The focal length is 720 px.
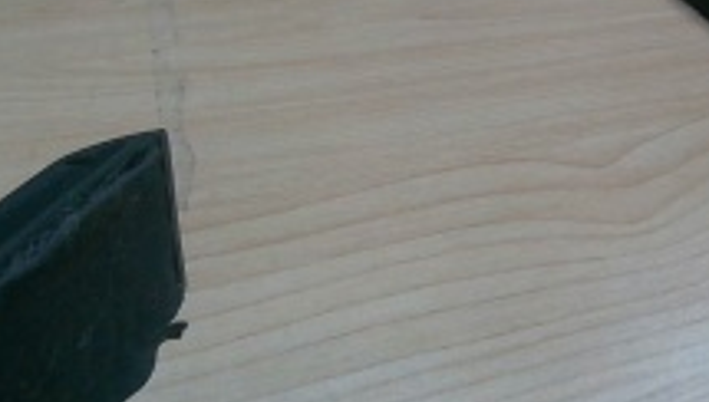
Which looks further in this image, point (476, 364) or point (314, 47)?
point (314, 47)

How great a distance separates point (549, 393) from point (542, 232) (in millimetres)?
50

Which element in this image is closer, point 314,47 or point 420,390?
point 420,390

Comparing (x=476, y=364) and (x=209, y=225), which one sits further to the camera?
(x=209, y=225)

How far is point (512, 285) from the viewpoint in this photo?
6.88 inches

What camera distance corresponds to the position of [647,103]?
0.762 ft

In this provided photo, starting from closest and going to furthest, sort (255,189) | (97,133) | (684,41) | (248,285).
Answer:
(248,285) < (255,189) < (97,133) < (684,41)

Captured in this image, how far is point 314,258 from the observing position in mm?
187

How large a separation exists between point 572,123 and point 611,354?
0.300ft

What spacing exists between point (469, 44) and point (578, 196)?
3.68 inches

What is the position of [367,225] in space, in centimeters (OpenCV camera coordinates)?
(0.4, 0.6, 19.5)

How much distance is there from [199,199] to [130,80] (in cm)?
7.5

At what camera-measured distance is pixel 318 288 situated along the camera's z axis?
0.179 metres

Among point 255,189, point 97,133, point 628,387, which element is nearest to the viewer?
point 628,387

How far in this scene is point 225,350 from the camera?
0.167 meters

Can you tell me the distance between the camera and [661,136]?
217mm

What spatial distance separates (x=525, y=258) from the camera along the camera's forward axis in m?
0.181

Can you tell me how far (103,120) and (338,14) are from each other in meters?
0.102

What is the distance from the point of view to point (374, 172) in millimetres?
212

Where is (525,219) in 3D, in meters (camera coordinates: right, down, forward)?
(0.047, 0.005, 0.193)

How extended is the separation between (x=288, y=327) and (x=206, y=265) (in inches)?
1.22

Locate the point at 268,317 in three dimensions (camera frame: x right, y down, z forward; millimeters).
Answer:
(-19, 27, 173)

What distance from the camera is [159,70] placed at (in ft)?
0.867
